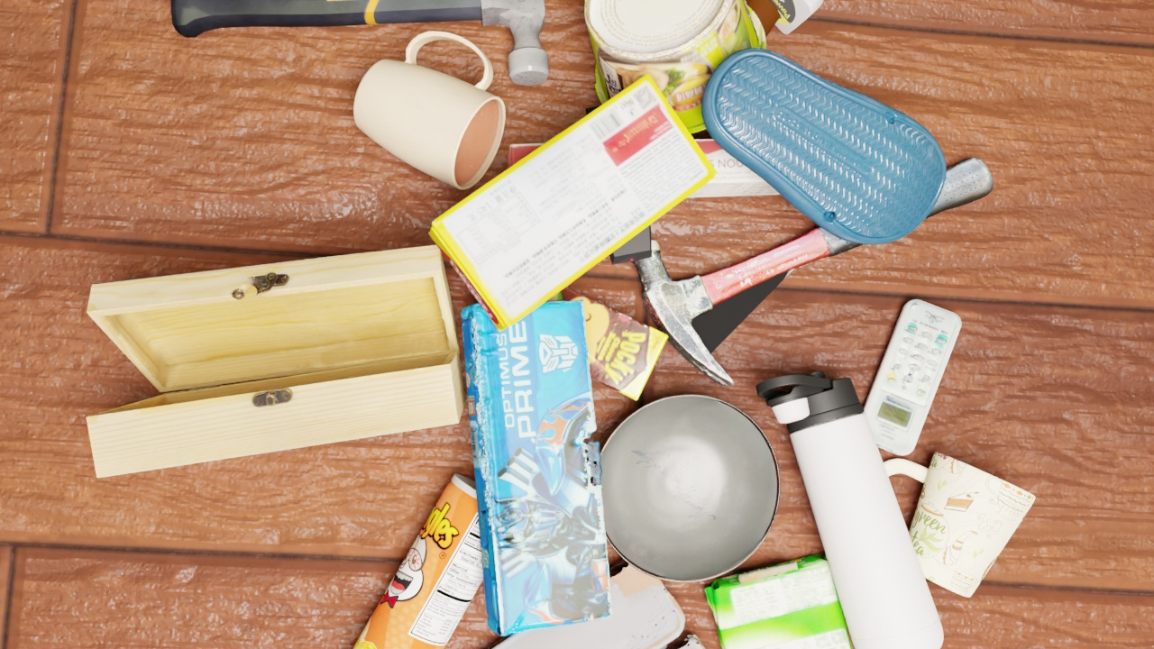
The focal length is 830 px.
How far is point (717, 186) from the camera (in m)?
0.672
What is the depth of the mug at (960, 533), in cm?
69.3
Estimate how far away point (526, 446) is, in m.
0.587
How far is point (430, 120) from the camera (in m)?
0.633
